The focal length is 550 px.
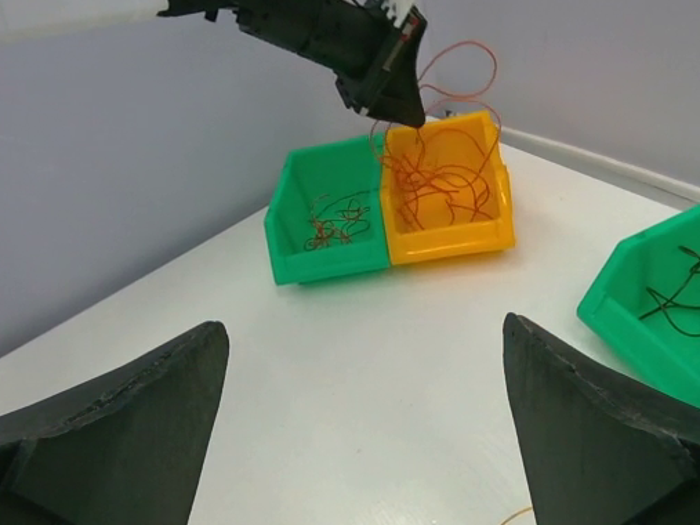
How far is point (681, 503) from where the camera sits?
59 mm

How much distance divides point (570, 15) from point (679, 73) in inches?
5.25

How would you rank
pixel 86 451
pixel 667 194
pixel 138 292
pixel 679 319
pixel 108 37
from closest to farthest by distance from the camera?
pixel 86 451, pixel 679 319, pixel 667 194, pixel 108 37, pixel 138 292

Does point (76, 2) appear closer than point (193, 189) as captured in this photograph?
Yes

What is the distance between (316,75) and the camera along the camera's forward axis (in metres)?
0.722

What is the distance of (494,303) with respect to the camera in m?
0.486

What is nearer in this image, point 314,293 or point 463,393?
point 463,393

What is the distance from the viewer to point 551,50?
60.4 cm

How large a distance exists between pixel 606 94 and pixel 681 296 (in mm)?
259

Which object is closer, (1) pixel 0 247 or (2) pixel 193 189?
(1) pixel 0 247

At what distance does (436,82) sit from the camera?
821mm

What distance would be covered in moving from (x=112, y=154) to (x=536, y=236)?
480 millimetres

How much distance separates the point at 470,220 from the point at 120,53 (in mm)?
418

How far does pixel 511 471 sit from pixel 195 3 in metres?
0.383

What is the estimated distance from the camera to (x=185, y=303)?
2.044 feet

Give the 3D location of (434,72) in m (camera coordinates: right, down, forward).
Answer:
(0.127, -0.285, 0.812)

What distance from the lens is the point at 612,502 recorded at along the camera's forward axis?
0.077m

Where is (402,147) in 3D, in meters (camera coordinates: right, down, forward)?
(0.061, -0.133, 0.627)

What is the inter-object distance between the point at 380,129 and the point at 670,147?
398 mm

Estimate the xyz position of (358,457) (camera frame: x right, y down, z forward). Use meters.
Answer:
(0.006, 0.146, 0.408)

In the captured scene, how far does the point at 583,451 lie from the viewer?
8.8 cm

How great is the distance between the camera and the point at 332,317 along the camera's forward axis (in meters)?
0.535

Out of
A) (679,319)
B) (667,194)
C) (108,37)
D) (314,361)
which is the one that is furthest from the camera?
(108,37)
